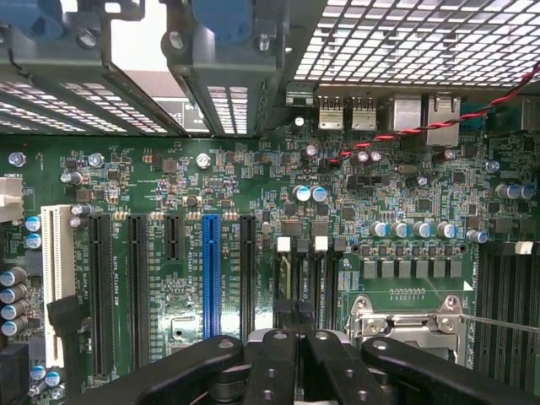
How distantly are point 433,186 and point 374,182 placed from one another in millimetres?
40

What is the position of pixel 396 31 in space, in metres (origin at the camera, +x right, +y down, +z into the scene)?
(0.040, -0.055, 0.103)

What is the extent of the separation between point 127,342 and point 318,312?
11.1 cm

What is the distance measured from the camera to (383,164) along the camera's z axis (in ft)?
0.634

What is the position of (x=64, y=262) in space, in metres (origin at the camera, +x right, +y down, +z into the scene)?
(-0.108, 0.030, 0.174)

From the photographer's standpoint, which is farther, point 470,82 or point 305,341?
point 470,82

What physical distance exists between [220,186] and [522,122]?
164mm

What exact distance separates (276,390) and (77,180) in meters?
0.159

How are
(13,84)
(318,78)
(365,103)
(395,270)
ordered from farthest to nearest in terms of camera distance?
(395,270)
(365,103)
(318,78)
(13,84)

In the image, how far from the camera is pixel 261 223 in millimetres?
190

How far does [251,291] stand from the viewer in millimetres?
189

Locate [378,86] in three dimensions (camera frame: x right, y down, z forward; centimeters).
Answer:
(5.1, -5.6, 15.5)

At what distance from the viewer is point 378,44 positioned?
11.3cm

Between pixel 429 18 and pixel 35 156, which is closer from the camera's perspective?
pixel 429 18

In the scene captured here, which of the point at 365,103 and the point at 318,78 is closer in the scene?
the point at 318,78

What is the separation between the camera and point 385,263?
0.191m

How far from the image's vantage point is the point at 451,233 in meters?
0.190

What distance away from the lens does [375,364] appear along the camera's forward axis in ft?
0.314

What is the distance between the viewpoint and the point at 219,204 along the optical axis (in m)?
0.188

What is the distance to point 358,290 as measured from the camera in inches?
7.72

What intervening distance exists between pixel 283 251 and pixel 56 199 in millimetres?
128

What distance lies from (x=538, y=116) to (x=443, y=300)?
4.50 inches

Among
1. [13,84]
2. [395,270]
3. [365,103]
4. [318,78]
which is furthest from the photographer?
[395,270]
